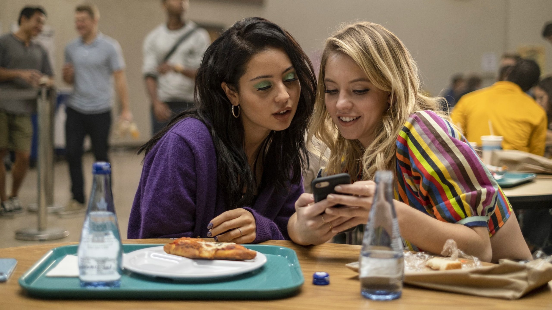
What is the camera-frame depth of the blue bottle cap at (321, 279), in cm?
106.0
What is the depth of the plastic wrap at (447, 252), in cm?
123.8
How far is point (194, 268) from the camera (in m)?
1.08
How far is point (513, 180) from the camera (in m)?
2.40
